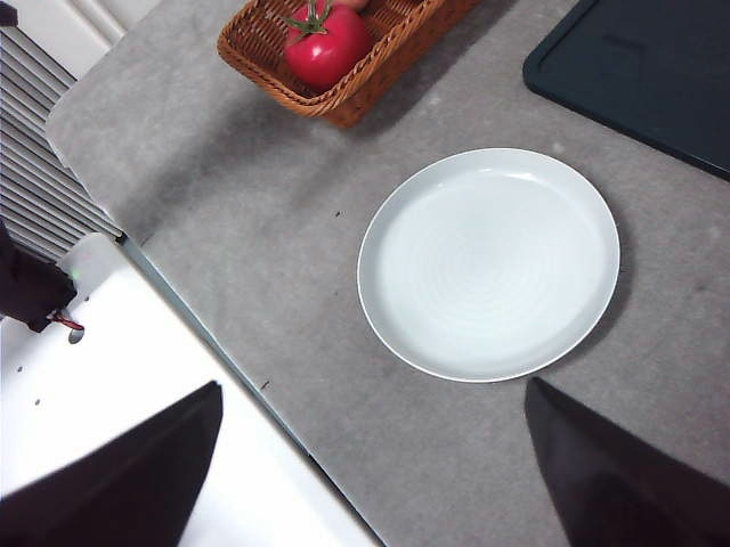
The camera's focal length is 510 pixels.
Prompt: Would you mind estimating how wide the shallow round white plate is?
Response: About 184 millimetres.

